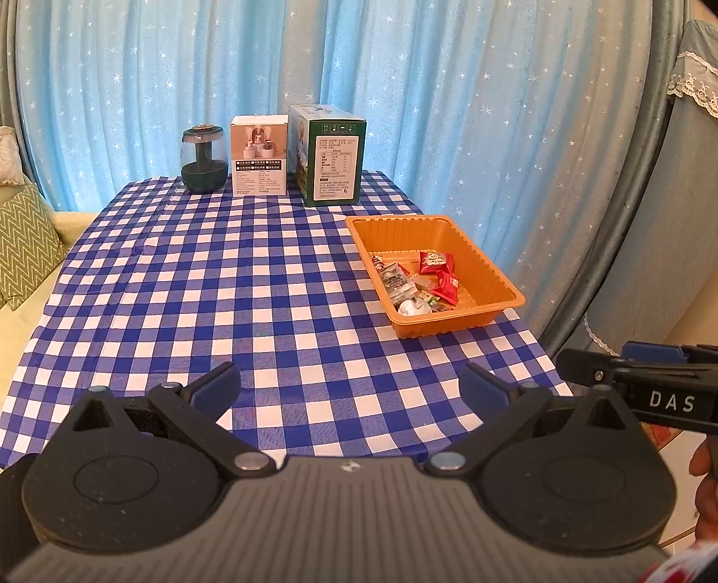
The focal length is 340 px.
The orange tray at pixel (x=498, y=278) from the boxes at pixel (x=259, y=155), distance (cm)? 57.1 centimetres
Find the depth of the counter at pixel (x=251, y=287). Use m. 0.505 metres
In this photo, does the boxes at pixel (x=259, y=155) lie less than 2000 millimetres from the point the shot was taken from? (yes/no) Yes
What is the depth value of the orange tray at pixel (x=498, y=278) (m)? 0.481 metres
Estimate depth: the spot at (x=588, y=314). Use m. 1.123 metres
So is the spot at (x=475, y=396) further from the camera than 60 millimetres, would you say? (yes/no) Yes
